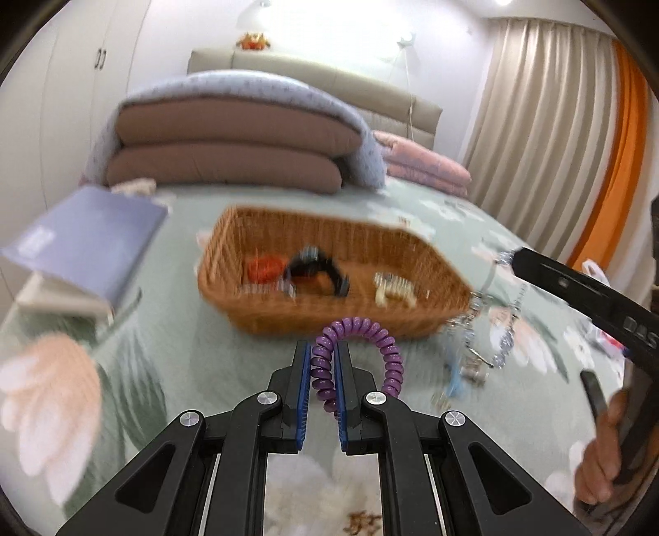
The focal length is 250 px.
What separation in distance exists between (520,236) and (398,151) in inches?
45.99

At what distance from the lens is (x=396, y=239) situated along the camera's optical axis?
1.227ft

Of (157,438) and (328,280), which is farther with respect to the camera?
(328,280)

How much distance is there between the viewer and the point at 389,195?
32.75 inches

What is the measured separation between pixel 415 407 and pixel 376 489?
0.09 meters

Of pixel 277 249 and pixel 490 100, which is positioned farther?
pixel 490 100

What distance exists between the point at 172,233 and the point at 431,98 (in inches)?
89.41

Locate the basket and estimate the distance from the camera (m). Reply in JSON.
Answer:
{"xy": [329, 307], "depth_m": 0.189}

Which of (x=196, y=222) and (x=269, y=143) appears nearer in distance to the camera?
(x=196, y=222)

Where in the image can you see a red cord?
(265, 268)

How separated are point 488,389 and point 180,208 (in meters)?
0.56

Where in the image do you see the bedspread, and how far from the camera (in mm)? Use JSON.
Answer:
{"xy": [173, 363], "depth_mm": 180}

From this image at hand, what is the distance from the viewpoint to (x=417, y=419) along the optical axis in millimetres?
70

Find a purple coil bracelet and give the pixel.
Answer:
(357, 347)

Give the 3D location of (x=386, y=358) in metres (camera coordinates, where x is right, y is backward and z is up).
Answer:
(0.033, -0.129, -0.040)

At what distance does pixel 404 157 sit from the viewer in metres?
1.17

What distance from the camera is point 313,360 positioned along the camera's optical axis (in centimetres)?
11.5

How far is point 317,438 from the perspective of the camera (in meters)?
0.16

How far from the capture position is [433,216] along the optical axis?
766 millimetres

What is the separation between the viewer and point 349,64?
135.8 centimetres

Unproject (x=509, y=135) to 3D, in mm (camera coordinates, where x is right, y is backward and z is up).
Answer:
(1476, -1369, 1172)
